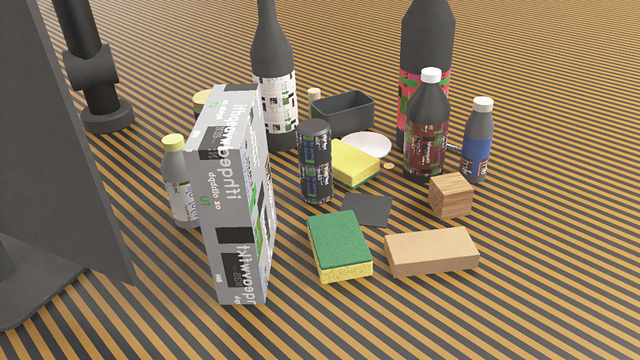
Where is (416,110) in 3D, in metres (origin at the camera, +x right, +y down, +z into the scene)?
(0.151, -0.109, 0.765)

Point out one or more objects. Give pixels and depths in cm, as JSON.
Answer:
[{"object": "bottle", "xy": [477, 141], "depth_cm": 78.0}, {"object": "box", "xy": [431, 251], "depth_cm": 65.8}, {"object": "sponge", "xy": [352, 165], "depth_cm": 83.2}]

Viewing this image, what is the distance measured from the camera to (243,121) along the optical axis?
0.544m

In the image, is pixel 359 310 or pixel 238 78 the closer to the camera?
pixel 359 310

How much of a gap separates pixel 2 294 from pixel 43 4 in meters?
1.686

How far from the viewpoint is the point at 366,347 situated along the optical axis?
1.870 ft

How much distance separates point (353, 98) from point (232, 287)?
1.800ft

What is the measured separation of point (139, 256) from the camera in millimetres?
716

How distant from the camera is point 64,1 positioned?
898 millimetres

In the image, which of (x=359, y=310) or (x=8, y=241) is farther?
(x=8, y=241)

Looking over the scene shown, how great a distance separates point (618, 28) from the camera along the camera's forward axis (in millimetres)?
1411

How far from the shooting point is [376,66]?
126.5cm

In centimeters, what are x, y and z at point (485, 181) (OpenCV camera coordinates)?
(27.9, 0.3, 82.7)

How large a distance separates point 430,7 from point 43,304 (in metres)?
0.701

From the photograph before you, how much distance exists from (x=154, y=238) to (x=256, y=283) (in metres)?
0.226

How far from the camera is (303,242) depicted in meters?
0.724

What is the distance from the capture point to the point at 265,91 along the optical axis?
0.870 m

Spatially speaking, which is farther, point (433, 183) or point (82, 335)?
point (433, 183)
